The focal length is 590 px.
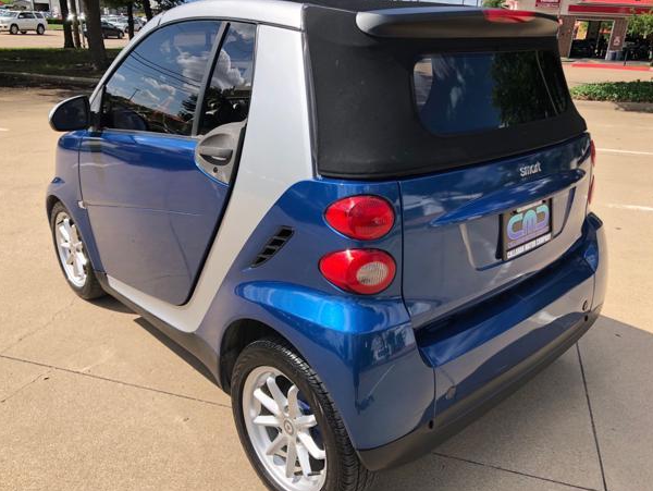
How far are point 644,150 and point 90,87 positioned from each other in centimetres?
1302

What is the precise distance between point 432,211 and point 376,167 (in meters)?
0.25

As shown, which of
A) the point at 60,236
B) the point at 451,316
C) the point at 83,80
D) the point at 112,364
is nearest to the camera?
the point at 451,316

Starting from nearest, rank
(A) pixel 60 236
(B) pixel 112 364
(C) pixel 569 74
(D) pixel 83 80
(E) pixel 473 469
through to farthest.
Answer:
(E) pixel 473 469 → (B) pixel 112 364 → (A) pixel 60 236 → (D) pixel 83 80 → (C) pixel 569 74

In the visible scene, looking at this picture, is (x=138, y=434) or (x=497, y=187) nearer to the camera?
(x=497, y=187)

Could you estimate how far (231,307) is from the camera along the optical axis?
228 centimetres

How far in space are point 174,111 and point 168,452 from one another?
1.50m

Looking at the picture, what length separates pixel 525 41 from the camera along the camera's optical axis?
94.0 inches

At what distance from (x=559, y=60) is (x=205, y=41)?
1.58m

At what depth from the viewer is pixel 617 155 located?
8545 millimetres

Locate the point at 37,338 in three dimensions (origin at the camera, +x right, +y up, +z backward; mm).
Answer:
(-1716, -549, -3534)

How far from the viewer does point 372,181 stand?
184 cm

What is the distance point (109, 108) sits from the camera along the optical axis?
317 cm

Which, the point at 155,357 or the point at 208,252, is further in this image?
the point at 155,357

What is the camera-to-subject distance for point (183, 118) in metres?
2.59

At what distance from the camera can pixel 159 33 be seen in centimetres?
281

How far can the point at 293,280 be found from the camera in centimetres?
200

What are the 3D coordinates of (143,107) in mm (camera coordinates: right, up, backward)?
(-897, 676, -2906)

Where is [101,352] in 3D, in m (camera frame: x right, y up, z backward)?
(-1.28, -0.61, -3.38)

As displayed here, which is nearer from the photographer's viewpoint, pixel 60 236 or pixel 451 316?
pixel 451 316

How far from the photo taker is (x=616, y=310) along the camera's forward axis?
3865 millimetres

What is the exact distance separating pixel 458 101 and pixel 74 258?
2855 millimetres

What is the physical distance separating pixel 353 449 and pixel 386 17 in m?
1.40
